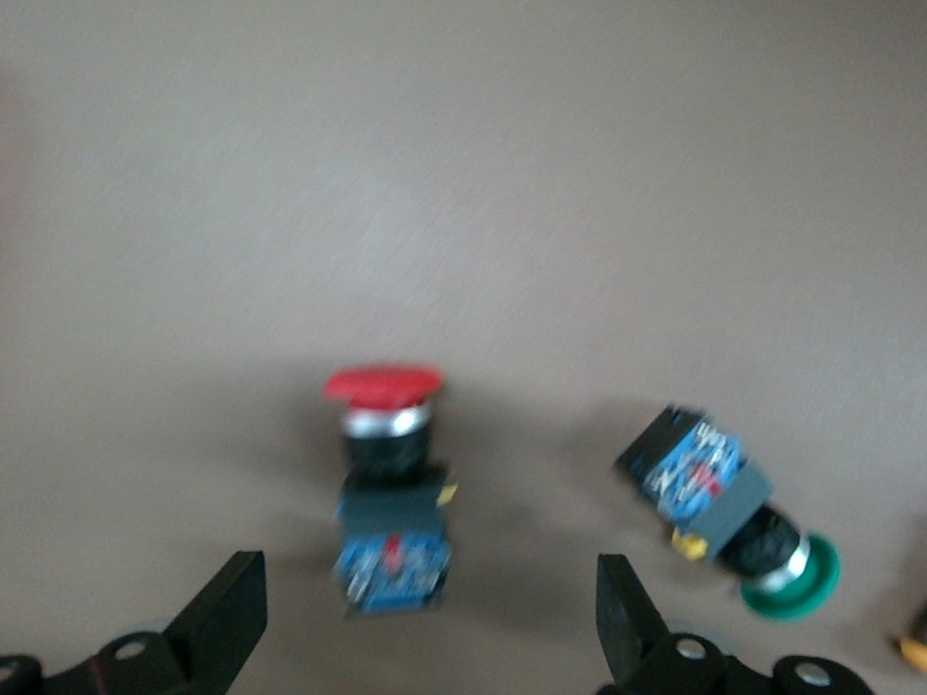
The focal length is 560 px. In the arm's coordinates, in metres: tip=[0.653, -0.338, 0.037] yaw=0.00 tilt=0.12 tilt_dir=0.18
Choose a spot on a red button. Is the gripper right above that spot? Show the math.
Red button: pixel (386, 484)
Where the gripper would land: (429, 541)
Gap right in the picture ≈ -0.013 m
Gap up in the picture ≈ 0.018 m
Picture right, in the arm's axes = (cos(yaw), sin(yaw)) = (cos(0.00), sin(0.00)) = (1.000, 0.000)
Picture up, in the arm's axes = (-sin(yaw), cos(yaw)) = (0.000, 1.000)
Move = gap right · picture right + gap up · picture up = -0.013 · (1.000, 0.000) + 0.018 · (0.000, 1.000) = (-0.013, 0.018) m
Goal = tip + move = (0.653, -0.338) + (-0.013, 0.018) = (0.640, -0.320) m
Length of the move = √((-0.013)² + 0.018²) = 0.022 m
Lined up (within 0.02 m)? 0.022 ≥ 0.02, so no
